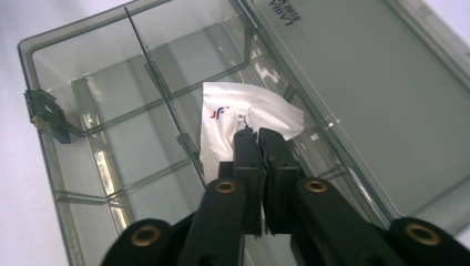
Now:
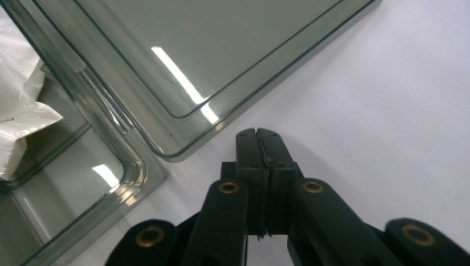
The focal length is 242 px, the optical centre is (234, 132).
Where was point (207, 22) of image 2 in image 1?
[396, 133]
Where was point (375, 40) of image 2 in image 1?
out of view
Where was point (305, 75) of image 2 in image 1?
out of view
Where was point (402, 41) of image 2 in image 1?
out of view
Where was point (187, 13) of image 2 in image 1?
[380, 121]
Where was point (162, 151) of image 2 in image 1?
hidden
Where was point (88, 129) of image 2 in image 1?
hidden
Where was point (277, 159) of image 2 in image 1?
on the gripper
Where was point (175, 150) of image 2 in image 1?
hidden
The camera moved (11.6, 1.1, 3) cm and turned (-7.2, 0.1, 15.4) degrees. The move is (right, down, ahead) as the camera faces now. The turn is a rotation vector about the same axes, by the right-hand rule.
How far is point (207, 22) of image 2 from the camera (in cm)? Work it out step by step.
Match in image 1: (396, 133)
Lens distortion: small
With the camera's turn undone = (396, 133) rotated by (7.2, -0.1, -15.4) degrees = (389, 59)
Parallax in x = 389 - 207 = 182 px
Pixels from centre = 389 - 234 = 155 px
Depth = (focal length * move right - pixels from centre * move ahead) / parallax = (242 * 11.6 - 155 * 3) / 182 = (2807.2 - 465) / 182 = 2342.2 / 182 = 12.9 cm
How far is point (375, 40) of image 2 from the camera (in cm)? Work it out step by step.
Match in image 1: out of view, so can't triangulate
Depth ≈ 12.0 cm
